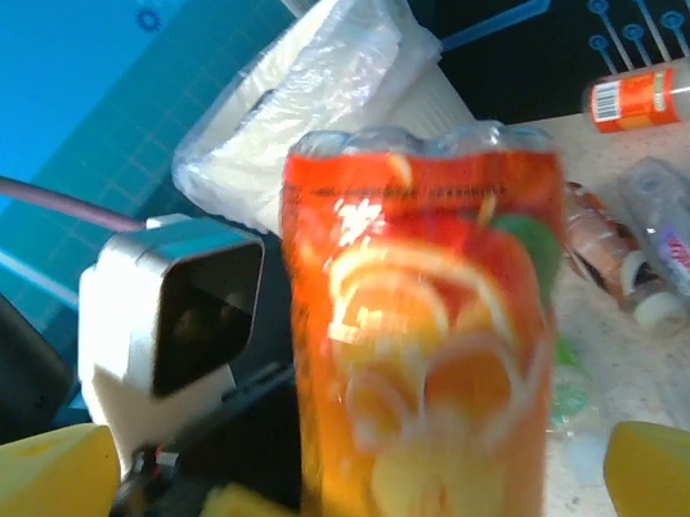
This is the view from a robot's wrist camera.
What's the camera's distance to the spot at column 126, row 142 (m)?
0.619 meters
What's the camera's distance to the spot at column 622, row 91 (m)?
0.483 meters
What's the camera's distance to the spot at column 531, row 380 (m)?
0.101 meters
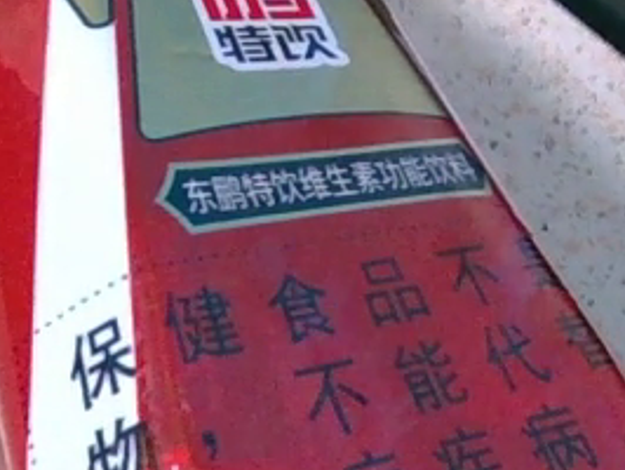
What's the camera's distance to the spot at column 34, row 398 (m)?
0.078 meters
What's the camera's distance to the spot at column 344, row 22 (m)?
0.105 meters
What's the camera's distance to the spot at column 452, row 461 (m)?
0.075 meters
